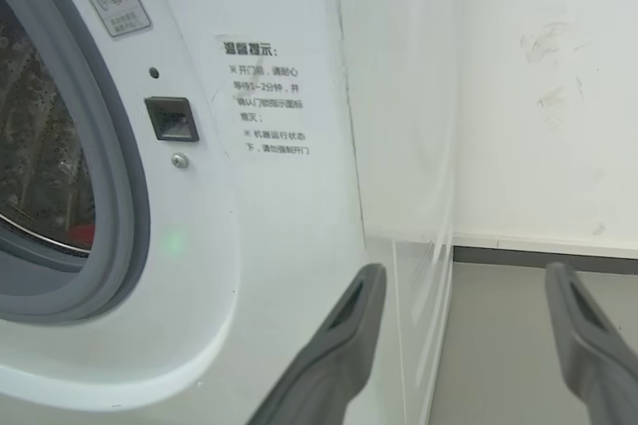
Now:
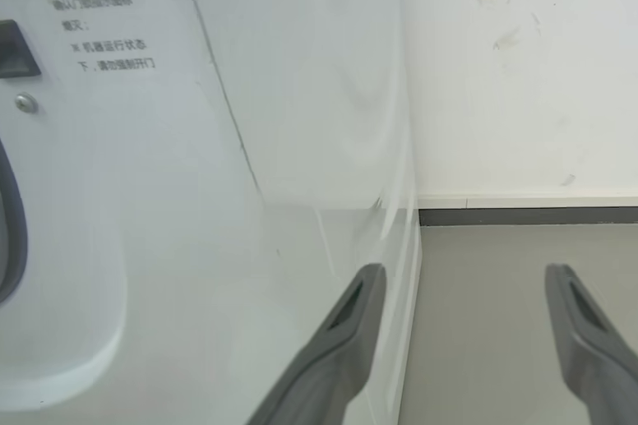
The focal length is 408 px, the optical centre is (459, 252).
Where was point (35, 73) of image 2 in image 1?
[195, 140]
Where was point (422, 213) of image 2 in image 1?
[456, 249]
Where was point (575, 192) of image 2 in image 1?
[605, 242]
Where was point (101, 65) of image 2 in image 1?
[265, 148]
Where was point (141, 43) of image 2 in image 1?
[301, 136]
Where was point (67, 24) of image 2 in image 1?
[244, 115]
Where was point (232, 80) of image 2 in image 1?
[361, 164]
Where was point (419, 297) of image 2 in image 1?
[448, 331]
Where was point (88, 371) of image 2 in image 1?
[170, 380]
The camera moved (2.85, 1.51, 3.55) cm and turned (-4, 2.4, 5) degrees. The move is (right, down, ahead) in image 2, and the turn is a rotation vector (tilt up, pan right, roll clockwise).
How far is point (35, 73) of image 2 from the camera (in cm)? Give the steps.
Same point in image 1: (195, 140)
Lens distortion: too large to triangulate
Estimated depth: about 16.0 cm
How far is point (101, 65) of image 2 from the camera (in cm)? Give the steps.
Same point in image 1: (265, 148)
Lens distortion: too large to triangulate
Estimated depth: about 14.1 cm
